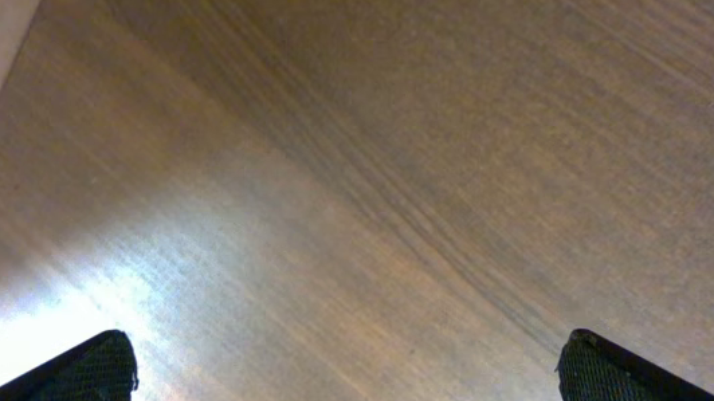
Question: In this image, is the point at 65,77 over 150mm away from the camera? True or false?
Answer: true

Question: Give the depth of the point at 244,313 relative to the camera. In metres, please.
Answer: I'd say 0.31m.

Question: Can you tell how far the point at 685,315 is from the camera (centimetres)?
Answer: Estimated at 25cm.

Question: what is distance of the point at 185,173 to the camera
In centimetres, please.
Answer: Somewhere near 31cm.

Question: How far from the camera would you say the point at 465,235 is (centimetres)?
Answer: Approximately 27cm.

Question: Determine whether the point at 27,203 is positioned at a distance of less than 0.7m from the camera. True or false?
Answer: true

